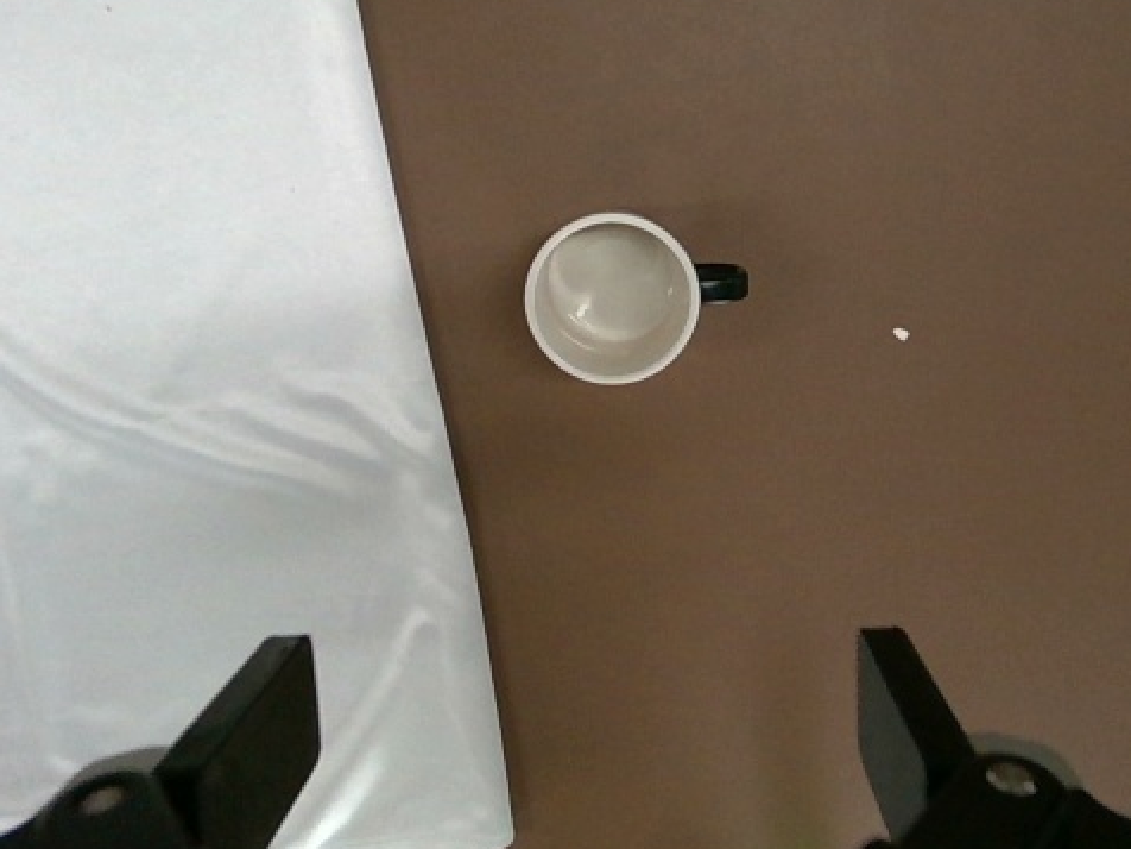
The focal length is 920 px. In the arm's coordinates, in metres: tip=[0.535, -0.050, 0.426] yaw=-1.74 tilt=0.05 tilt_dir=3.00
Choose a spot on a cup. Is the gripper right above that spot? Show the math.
Cup: at (614, 296)
Spot straight below the gripper: (624, 291)
Error right in the image ≈ -0.007 m
Error up in the image ≈ -0.003 m
Image right, in the arm's axes = (cos(yaw), sin(yaw)) = (cos(-1.74), sin(-1.74)) = (-0.168, -0.986)
Image up, in the arm's axes = (-sin(yaw), cos(yaw)) = (0.986, -0.168)
Move = error right × image right + error up × image up = -0.007 × (-0.168, -0.986) + (-0.003) × (0.986, -0.168) = (-0.002, 0.007) m
Goal = tip + move = (0.535, -0.050) + (-0.002, 0.007) = (0.533, -0.043) m
Length of the move = √((-0.002)² + 0.007²) = 0.007 m
Lined up (within 0.02 m)? 0.007 < 0.02, so yes
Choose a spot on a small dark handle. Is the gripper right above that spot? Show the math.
Small dark handle: at (725, 281)
Spot straight below the gripper: (624, 291)
Error right in the image ≈ 0.058 m
Error up in the image ≈ 0.014 m
Image right, in the arm's axes = (cos(yaw), sin(yaw)) = (cos(-1.74), sin(-1.74)) = (-0.168, -0.986)
Image up, in the arm's axes = (-sin(yaw), cos(yaw)) = (0.986, -0.168)
Move = error right × image right + error up × image up = 0.058 × (-0.168, -0.986) + 0.014 × (0.986, -0.168) = (0.004, -0.060) m
Goal = tip + move = (0.535, -0.050) + (0.004, -0.060) = (0.539, -0.110) m
Length of the move = √(0.004² + (-0.060)²) = 0.060 m
Lined up (within 0.02 m)? 0.060 ≥ 0.02, so no
